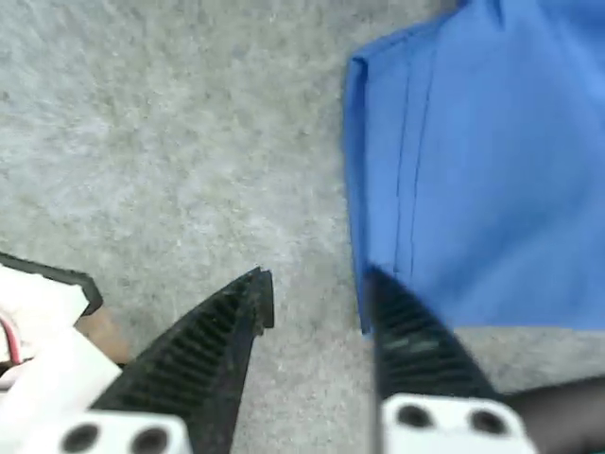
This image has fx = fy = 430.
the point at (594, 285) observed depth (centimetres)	17.5
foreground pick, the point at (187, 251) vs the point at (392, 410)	point at (392, 410)
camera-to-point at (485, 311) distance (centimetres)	18.0
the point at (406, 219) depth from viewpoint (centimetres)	16.3
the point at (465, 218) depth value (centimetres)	16.3
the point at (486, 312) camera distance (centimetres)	18.1
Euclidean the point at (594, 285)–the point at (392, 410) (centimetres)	14.4
